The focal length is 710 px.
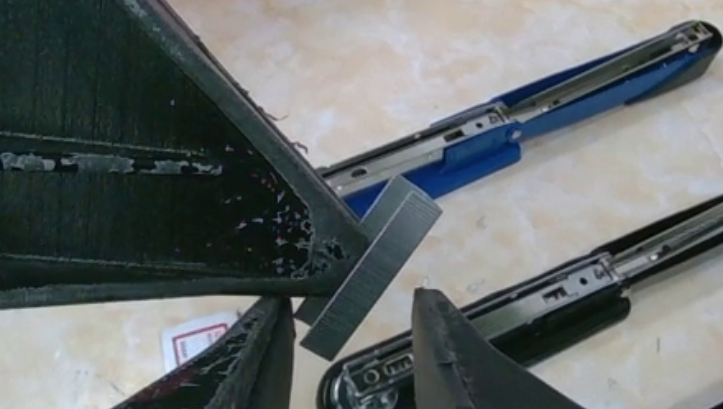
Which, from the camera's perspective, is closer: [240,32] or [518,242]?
[518,242]

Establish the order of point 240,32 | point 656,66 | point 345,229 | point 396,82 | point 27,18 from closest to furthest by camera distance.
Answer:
1. point 27,18
2. point 345,229
3. point 656,66
4. point 396,82
5. point 240,32

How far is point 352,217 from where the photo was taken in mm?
134

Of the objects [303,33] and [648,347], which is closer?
[648,347]

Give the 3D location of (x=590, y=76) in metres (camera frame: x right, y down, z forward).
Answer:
(0.128, -0.072, 0.395)

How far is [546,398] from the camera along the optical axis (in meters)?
0.089

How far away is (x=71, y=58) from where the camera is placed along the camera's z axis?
0.114 metres

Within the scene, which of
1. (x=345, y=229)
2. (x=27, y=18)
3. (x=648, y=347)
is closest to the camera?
(x=27, y=18)

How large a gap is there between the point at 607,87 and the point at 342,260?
1.005 feet

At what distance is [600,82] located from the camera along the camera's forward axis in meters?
0.393

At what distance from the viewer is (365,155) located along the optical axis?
369mm

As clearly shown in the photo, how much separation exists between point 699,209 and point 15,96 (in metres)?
0.321

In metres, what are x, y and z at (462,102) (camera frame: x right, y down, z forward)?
(0.060, -0.061, 0.423)

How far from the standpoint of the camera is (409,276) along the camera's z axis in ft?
1.196

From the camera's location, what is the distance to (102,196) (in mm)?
121

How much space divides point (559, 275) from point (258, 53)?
239mm

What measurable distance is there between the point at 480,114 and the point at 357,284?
267 millimetres

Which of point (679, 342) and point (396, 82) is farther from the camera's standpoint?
point (396, 82)

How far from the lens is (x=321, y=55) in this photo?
0.450 metres

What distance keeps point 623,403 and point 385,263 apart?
0.784 ft

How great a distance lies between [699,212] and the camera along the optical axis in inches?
13.57

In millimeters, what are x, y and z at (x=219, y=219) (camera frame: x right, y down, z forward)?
(-25, 3, 127)

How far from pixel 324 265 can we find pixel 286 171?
0.019 meters
